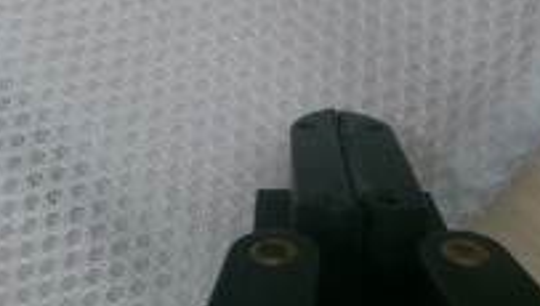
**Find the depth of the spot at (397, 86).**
9.7 cm

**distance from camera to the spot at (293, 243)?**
7.1 cm

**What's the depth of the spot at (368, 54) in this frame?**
9.8 cm

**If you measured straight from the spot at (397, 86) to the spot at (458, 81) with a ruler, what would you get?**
1.0 cm

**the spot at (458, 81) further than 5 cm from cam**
yes

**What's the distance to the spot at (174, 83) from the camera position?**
10.2 cm

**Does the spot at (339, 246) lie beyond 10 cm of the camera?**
no

